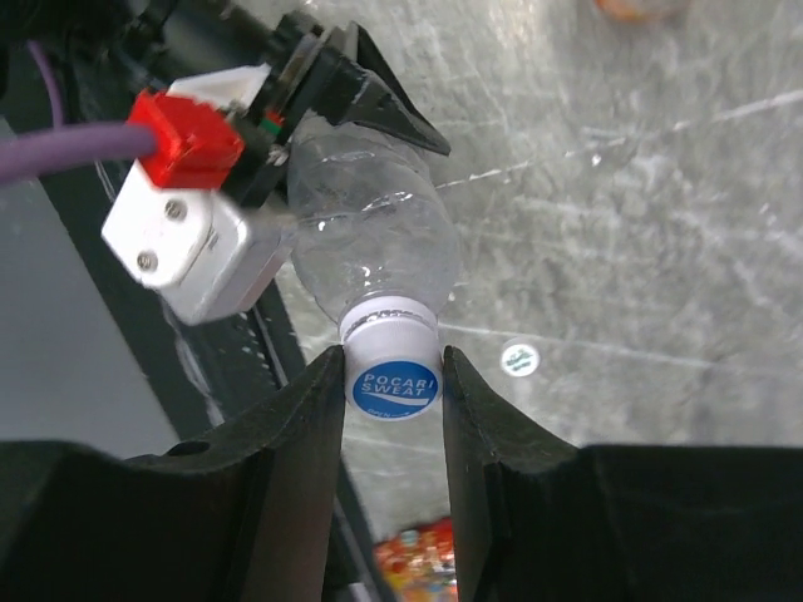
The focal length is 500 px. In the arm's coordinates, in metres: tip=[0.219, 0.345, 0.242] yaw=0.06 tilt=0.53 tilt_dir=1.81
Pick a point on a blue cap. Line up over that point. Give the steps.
Blue cap: pixel (392, 390)
Where the gripper would land: (393, 359)
Offset right in the image ≈ 0.002 m
Offset up in the image ≈ -0.003 m
Image right, in the arm's axes = (cos(yaw), sin(yaw)) = (cos(0.06), sin(0.06)) = (0.998, 0.060)
Image up, in the arm's axes = (-sin(yaw), cos(yaw)) = (-0.060, 0.998)
Move = offset right × image right + offset up × image up = 0.002 × (0.998, 0.060) + (-0.003) × (-0.060, 0.998) = (0.002, -0.003) m
New position = tip + move = (0.219, 0.345) + (0.002, -0.003) = (0.221, 0.342) m
Distance to move = √(0.002² + (-0.003)²) = 0.004 m
Lined up before the move (within 0.02 m)? 0.004 < 0.02, so yes
